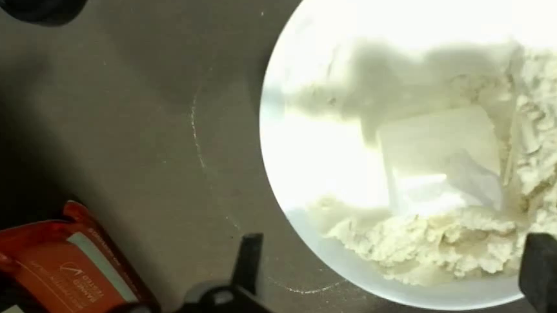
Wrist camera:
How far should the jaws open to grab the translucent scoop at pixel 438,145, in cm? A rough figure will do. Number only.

5

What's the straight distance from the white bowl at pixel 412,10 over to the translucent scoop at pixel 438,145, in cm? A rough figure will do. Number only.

6

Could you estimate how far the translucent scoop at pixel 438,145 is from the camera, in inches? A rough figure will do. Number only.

8

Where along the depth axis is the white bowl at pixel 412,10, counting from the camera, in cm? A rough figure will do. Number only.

19

